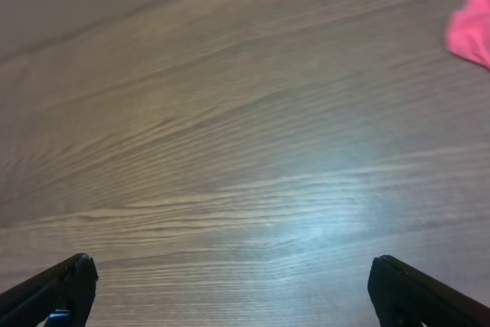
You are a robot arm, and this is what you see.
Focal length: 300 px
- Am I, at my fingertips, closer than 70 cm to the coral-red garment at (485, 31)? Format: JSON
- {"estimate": true}
